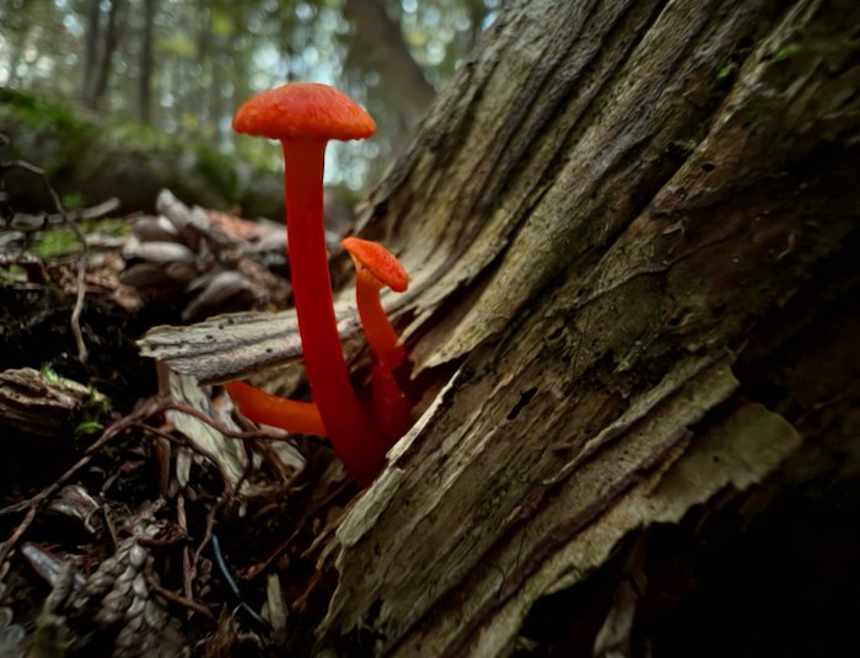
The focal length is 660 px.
Is the mushroom cap at (304,114) nearer to the camera than the small mushroom at (381,333), or the other way round?
mushroom cap

Compare the real-world size of the mushroom cap at (304,114) and the tall mushroom at (307,249). Which is larger?
tall mushroom

From where this photo was taken, how far away is the tall mushroom at (307,249)? In centimeters, please. No need to be exact.
9

Say how far the small mushroom at (381,333) is from the mushroom cap at (304,114). In centimeters, please. No need to be exact.
4

